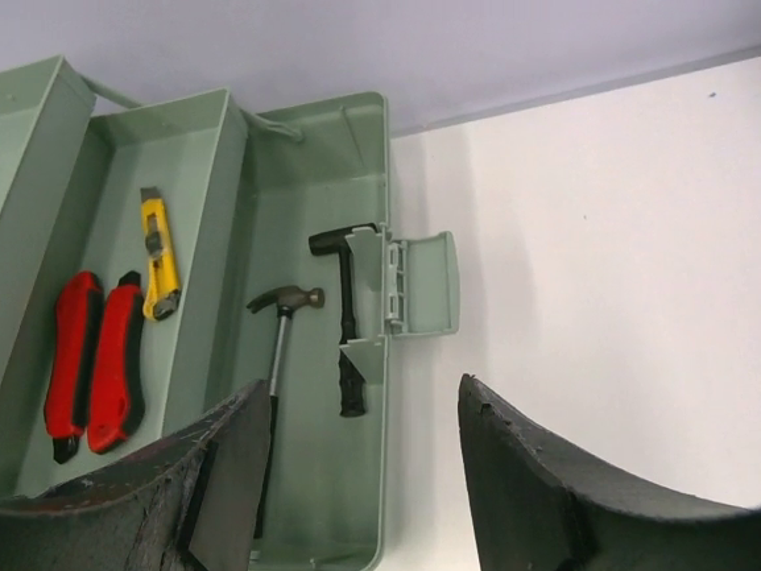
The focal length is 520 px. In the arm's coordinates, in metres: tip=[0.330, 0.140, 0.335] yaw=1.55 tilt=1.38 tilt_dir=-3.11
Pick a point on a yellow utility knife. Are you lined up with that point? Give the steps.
Yellow utility knife: at (162, 289)
Where the gripper would land, going straight down: (475, 526)
Gap right in the image ≈ -0.229 m
Gap up in the image ≈ 0.174 m
Image right, in the arm's axes = (cos(yaw), sin(yaw)) = (cos(1.55), sin(1.55)) = (0.021, 1.000)
Image up, in the arm's axes = (-sin(yaw), cos(yaw)) = (-1.000, 0.021)
Move = gap right * image right + gap up * image up = -0.229 * (0.021, 1.000) + 0.174 * (-1.000, 0.021) = (-0.179, -0.225) m
Target = tip + move = (0.330, 0.140) + (-0.179, -0.225) = (0.151, -0.085) m
Distance to move = sqrt((-0.179)^2 + (-0.225)^2) = 0.288 m
Lined up (within 0.02 m)? 0.288 >= 0.02, so no
